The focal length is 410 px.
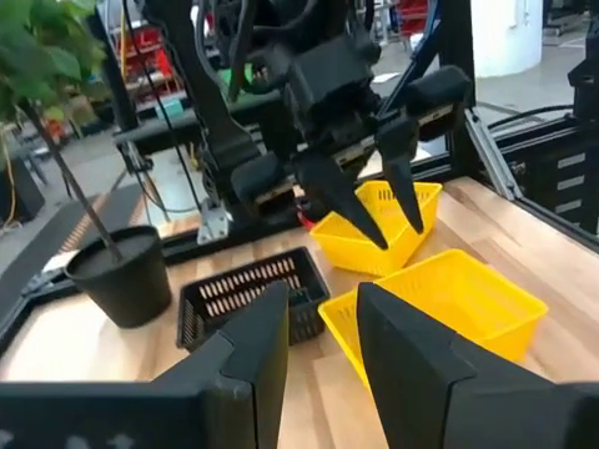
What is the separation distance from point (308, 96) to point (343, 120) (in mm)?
39

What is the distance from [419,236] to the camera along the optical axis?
52.6 centimetres

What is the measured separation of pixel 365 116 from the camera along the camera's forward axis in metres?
0.280

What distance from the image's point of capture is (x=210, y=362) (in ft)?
0.205

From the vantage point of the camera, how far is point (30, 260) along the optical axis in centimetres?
276.9

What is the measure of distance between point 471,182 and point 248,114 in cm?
60.2

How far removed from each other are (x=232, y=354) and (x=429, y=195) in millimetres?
523

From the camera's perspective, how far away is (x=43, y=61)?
35.6 centimetres

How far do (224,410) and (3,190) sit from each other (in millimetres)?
4355

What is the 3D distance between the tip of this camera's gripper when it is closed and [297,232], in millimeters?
542

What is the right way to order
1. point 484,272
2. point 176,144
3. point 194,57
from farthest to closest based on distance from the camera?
point 176,144 → point 194,57 → point 484,272

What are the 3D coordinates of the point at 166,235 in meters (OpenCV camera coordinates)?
(-0.242, 0.019, 0.726)

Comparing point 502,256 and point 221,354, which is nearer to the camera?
point 221,354

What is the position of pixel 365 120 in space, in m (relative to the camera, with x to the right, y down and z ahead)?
(0.045, -0.072, 0.281)

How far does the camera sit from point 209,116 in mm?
544

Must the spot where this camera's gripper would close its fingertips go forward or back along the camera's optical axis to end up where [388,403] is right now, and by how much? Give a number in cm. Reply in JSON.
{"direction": "back", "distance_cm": 2.7}

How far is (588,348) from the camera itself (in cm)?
35.0

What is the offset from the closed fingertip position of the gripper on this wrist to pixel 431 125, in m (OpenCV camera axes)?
(0.088, -0.092, 0.185)

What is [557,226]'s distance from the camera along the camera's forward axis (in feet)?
1.652

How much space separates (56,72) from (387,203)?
446 mm

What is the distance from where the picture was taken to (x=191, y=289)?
1.610 ft

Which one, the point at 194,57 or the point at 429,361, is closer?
the point at 429,361

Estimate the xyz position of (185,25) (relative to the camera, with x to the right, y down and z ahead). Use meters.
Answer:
(-0.143, -0.248, 0.499)

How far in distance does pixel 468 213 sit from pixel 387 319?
21.33 inches

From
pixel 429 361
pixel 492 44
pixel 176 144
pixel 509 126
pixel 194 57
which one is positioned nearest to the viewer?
pixel 429 361

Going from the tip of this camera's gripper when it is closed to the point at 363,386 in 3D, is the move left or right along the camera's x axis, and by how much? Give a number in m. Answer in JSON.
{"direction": "right", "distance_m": 0.052}

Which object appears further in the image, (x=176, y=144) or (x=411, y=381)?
(x=176, y=144)
